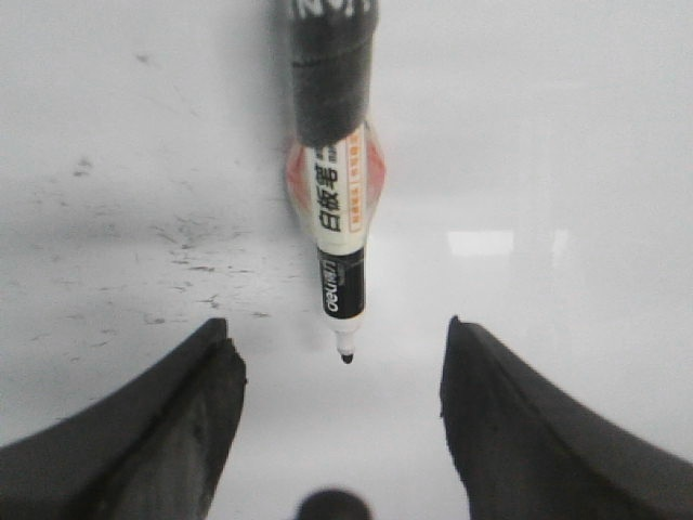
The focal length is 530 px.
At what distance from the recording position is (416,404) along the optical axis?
251mm

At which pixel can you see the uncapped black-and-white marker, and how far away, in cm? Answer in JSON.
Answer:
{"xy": [334, 207], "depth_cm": 14.6}

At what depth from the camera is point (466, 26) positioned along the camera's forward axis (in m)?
0.14

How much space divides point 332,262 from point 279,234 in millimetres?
30

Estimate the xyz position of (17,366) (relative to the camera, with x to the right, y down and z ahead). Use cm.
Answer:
(-13.4, 5.3, 21.8)

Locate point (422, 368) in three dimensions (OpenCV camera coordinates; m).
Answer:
(0.033, 0.059, 0.234)

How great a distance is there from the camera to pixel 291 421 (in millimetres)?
254

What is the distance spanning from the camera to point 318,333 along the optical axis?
0.22m

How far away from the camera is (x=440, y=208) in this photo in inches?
7.06

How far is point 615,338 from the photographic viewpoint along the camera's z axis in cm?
22.8

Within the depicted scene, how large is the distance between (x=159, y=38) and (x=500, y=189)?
11.2 centimetres

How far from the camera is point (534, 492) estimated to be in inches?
3.16

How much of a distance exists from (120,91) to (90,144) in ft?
0.07

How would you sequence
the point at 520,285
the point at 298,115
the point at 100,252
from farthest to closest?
the point at 520,285
the point at 100,252
the point at 298,115

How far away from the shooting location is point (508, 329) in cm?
22.1

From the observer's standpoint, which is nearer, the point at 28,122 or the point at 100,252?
the point at 28,122

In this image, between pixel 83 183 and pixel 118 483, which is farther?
pixel 83 183
